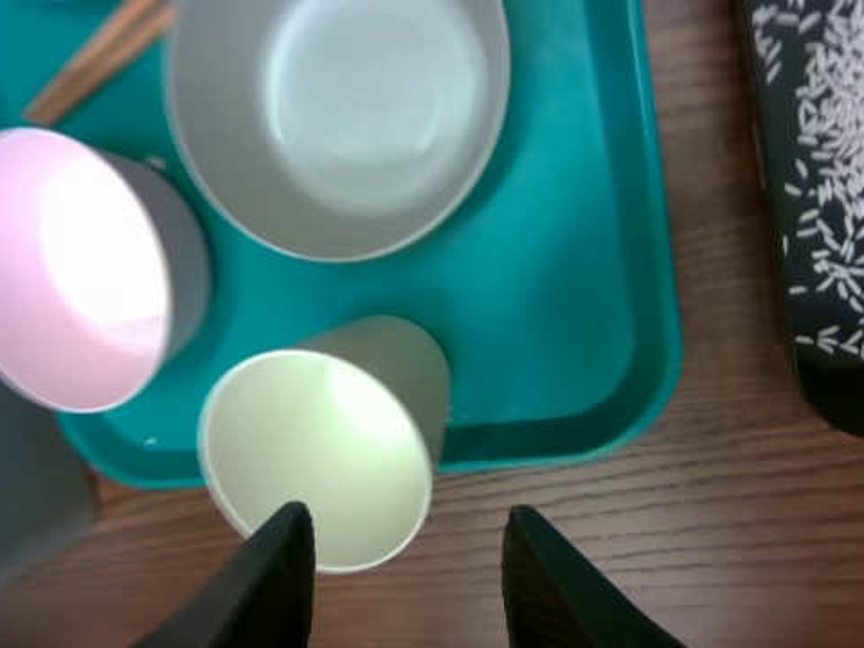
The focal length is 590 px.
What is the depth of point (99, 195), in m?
0.27
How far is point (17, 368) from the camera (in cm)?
26.6
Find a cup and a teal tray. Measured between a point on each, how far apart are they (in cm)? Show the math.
Cup: at (328, 411), depth ≈ 22.8 cm
Teal tray: at (537, 285), depth ≈ 23.2 cm
Difference in the image plane ≈ 9.6 cm
Depth difference = 23.2 − 22.8 = 0.4 cm
Total distance = √(difference in the image plane² + depth difference²) = √(9.6² + 0.4²) = 9.6 cm
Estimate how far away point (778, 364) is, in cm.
21.7
